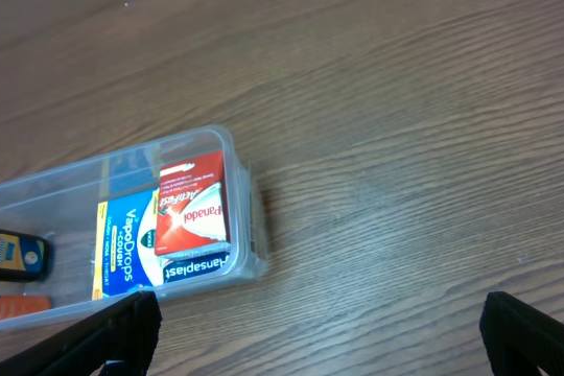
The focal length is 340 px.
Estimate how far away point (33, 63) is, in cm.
53.3
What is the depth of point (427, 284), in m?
0.308
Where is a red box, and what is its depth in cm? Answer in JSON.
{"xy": [191, 228], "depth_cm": 29.2}
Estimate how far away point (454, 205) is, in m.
0.326
